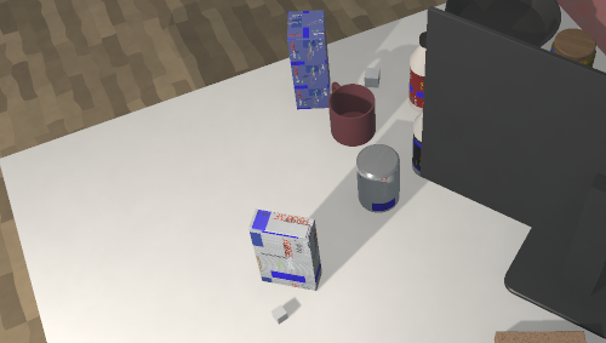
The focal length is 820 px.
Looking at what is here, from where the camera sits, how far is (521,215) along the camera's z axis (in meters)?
1.289

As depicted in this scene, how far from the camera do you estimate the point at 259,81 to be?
5.429ft

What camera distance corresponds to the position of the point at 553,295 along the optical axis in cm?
130.3

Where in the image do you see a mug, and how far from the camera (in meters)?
(352, 107), 1.571 meters

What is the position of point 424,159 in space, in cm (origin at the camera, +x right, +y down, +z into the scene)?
(20.0, -2.0, 133.3)

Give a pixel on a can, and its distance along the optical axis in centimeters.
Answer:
[378, 177], 135.5 centimeters

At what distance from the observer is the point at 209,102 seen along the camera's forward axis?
163.3 cm

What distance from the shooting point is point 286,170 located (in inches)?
59.68

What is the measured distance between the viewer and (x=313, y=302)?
134.8cm

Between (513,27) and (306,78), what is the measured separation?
48.0 cm

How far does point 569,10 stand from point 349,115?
2.056 feet

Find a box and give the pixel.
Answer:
(309, 58)

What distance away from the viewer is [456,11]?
5.612 feet

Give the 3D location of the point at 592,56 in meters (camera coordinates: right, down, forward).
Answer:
(0.522, -0.209, 1.437)

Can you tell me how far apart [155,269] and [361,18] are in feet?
4.748

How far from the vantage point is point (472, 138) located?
1.221 metres
